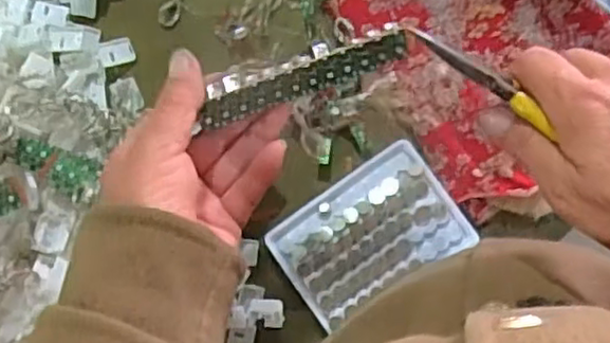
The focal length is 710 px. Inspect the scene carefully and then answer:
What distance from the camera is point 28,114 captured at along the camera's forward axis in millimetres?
510

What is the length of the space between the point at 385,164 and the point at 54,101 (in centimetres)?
24.6

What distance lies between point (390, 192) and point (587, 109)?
0.742 feet

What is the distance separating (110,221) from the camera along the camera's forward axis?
313mm

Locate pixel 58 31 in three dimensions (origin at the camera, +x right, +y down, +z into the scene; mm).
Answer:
(-187, -106, 540)

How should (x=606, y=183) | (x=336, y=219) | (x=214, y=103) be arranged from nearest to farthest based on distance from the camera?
(x=606, y=183) → (x=214, y=103) → (x=336, y=219)

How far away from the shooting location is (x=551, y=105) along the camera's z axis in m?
0.321

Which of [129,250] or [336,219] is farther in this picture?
[336,219]

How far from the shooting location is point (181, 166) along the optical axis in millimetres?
341

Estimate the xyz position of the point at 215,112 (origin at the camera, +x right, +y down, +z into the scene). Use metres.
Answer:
(-0.048, -0.031, 0.381)

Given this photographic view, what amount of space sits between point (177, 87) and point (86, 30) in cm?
23.5

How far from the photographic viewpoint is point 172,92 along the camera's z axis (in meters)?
0.353

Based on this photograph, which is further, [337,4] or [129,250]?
[337,4]

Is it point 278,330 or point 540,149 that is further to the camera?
point 278,330

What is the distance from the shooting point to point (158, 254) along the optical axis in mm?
312

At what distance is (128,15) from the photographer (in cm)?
56.8

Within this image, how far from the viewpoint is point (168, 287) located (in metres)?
0.309

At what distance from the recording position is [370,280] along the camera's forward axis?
520 mm

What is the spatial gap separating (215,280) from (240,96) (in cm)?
10.4

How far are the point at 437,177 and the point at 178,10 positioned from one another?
0.787 ft

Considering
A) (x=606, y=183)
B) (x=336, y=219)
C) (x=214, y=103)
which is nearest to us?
(x=606, y=183)

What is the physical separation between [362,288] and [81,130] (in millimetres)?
233

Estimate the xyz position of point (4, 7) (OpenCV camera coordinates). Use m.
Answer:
(-0.225, -0.123, 0.536)
